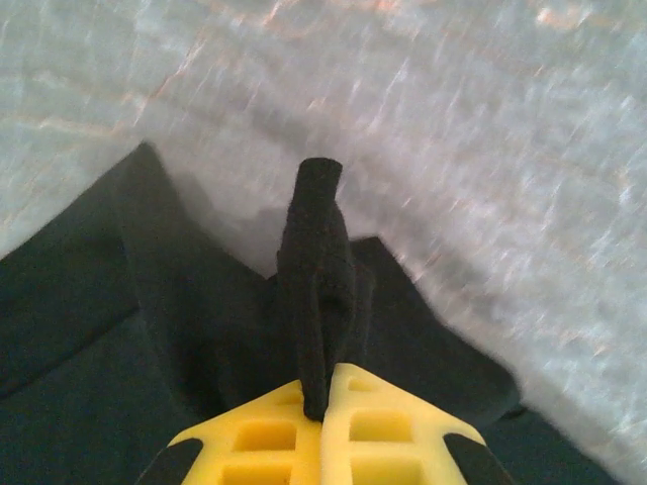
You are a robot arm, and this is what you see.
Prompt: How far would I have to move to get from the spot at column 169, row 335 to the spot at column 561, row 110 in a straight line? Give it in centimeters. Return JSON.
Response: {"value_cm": 25.4}

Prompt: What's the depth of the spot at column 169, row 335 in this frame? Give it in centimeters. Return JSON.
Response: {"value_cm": 20.1}

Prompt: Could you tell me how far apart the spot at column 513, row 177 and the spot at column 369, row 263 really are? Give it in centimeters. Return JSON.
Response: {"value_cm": 9.9}

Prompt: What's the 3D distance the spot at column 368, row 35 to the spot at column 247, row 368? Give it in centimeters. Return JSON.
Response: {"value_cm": 19.2}

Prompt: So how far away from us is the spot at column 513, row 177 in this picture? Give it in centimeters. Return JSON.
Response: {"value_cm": 23.0}

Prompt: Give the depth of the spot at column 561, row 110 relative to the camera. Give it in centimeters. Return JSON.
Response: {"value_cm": 23.2}

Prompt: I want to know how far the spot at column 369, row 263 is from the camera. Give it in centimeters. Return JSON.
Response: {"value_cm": 21.9}

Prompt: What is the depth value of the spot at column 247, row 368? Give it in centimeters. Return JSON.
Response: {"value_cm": 21.0}

